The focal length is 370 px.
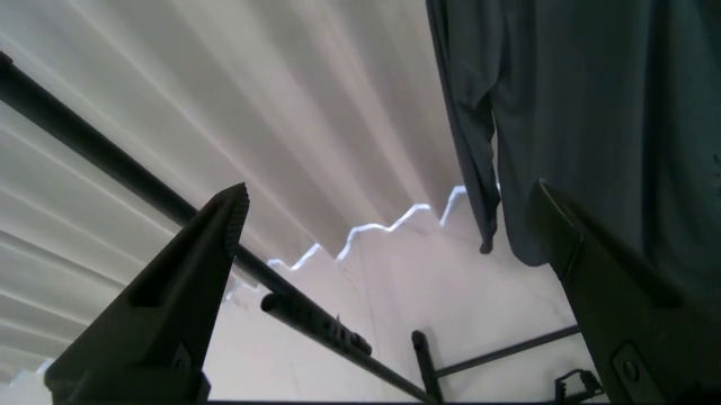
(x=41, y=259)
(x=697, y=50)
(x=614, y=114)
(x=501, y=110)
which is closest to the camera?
(x=697, y=50)

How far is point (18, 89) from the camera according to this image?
9.55 inches

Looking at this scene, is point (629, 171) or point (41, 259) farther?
point (41, 259)

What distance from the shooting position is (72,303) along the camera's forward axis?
1.323 m

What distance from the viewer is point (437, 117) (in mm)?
1058

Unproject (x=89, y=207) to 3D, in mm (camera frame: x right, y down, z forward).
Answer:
(-777, 5, 1034)

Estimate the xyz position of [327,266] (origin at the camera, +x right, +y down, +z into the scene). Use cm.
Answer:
(-12.1, 22.9, 138.3)

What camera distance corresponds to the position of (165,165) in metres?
1.002

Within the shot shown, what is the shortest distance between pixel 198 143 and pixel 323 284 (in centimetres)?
66.0

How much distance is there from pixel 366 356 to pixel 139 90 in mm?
781

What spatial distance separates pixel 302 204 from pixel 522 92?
0.911 m

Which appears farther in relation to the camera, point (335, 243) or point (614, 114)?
point (335, 243)

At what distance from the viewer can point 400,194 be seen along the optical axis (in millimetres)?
1273

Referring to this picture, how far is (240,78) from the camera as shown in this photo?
87.6 cm

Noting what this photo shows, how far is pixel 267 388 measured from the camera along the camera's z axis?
1.198 metres

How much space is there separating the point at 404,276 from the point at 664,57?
1013 millimetres

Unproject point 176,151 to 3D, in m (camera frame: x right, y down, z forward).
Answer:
(-0.494, -0.148, 0.977)

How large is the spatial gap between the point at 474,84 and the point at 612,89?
135mm

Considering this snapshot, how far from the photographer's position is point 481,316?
105.5cm

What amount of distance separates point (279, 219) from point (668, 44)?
112.6 cm

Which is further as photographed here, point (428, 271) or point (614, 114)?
point (428, 271)

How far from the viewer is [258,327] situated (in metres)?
1.345

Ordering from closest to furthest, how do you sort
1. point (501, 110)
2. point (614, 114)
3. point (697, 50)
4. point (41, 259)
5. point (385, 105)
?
point (697, 50)
point (614, 114)
point (501, 110)
point (385, 105)
point (41, 259)
